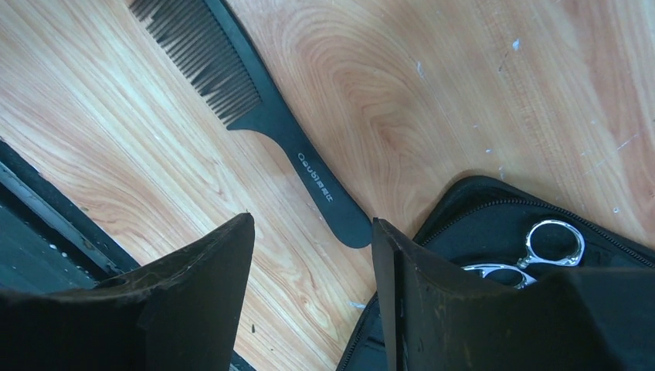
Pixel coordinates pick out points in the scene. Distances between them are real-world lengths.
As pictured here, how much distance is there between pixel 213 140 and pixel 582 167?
18.1 cm

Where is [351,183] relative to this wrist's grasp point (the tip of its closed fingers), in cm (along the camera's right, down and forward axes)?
(2.0, -1.8, 2.2)

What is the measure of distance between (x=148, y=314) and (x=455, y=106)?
0.14 metres

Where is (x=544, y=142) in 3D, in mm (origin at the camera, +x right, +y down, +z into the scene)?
(104, -19, 154)

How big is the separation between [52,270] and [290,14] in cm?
22.1

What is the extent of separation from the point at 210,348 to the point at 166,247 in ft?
0.40

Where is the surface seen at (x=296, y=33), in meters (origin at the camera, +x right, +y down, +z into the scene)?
(-0.012, -0.064, 0.141)

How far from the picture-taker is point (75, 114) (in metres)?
0.17

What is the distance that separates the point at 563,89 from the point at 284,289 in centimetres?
18.0

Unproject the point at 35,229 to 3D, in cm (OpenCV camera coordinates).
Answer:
(-17.8, 2.8, 20.2)

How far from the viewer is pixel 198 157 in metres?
0.17

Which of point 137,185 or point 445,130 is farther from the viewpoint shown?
point 137,185

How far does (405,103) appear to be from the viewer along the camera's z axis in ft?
0.50

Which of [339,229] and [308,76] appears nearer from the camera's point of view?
[308,76]

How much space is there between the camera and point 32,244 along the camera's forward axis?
0.21 metres

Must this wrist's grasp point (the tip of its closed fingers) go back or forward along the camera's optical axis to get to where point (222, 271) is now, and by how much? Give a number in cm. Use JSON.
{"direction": "back", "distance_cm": 4.3}

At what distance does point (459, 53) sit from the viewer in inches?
5.52

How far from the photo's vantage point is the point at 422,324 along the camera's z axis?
6.9 centimetres

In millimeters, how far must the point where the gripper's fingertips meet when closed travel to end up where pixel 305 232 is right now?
40

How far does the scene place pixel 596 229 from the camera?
0.528 ft

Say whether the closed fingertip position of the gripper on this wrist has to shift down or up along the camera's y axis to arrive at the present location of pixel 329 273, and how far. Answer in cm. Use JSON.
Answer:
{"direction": "down", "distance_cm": 3.6}

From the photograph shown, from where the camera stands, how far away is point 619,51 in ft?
0.44

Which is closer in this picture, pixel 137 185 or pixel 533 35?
pixel 533 35

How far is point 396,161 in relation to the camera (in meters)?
0.16

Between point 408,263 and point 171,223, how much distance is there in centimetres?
15.1
